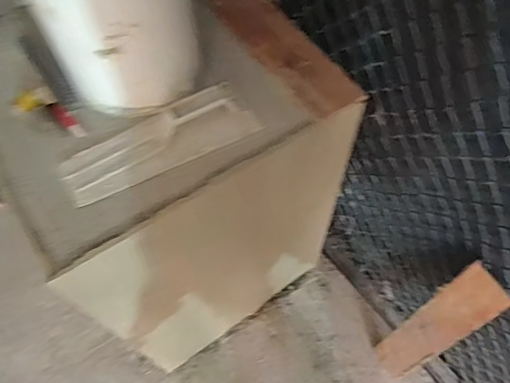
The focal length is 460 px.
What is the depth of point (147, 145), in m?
0.661
